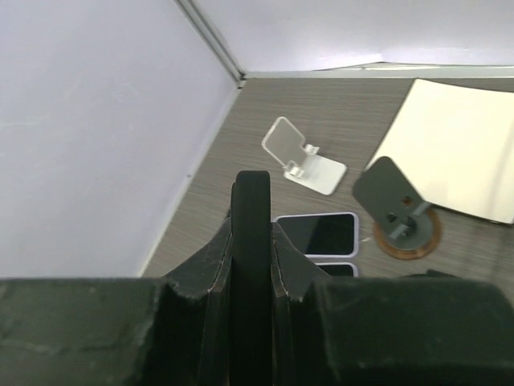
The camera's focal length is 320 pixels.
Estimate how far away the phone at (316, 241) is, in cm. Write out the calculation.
True size: about 7.4 cm
Endpoints: (316, 214), (317, 257)
Size in pixels = sqrt((317 - 316)^2 + (257 - 214)^2) = 43 px
Distance = focal length * true size / size in pixels = 320 * 7.4 / 43 = 55.1 cm
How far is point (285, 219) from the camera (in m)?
0.565
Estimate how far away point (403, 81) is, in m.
0.589
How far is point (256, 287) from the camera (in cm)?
9.5
